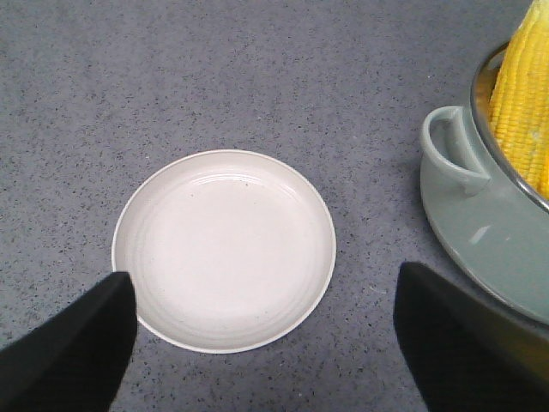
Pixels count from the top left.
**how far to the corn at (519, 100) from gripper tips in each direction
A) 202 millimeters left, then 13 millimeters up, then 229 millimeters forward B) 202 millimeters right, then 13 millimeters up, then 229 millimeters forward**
B

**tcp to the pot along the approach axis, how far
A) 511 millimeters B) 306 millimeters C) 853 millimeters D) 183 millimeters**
D

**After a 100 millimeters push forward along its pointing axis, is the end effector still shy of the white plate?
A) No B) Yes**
B

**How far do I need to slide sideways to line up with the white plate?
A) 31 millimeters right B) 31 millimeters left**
B

